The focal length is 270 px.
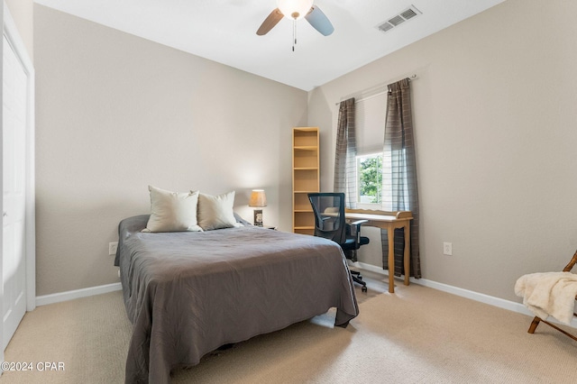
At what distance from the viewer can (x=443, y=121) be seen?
2859 millimetres

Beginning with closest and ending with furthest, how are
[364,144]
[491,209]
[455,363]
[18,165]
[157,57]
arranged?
[455,363] < [18,165] < [491,209] < [157,57] < [364,144]

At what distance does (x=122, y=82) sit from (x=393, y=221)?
10.5 feet

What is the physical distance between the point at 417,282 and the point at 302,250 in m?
1.91

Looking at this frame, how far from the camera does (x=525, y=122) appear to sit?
7.57 feet

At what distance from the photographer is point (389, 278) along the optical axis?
280 centimetres

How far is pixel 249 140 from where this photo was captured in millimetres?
3834

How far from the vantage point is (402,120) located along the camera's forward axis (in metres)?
3.14

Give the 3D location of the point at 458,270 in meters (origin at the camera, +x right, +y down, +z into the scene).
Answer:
(1.71, 0.80, 2.72)

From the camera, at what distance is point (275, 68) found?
3.72 m

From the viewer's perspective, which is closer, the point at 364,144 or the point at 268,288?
the point at 268,288

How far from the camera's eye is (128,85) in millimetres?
2904

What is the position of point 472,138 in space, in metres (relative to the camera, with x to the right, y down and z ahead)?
(1.80, -0.52, 2.64)

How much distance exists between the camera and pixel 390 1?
7.97 feet

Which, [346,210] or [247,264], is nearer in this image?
[247,264]

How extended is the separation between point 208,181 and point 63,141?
1.46m

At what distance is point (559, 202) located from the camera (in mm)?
2135

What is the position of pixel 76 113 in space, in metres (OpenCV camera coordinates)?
(-2.05, -0.76, 2.61)

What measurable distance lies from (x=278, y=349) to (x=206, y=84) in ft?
10.2

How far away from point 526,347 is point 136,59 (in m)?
4.23

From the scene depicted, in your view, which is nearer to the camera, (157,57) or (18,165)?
(18,165)

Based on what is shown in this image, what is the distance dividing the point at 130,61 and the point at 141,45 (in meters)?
0.24

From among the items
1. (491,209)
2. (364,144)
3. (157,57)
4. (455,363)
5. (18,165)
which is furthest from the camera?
(364,144)
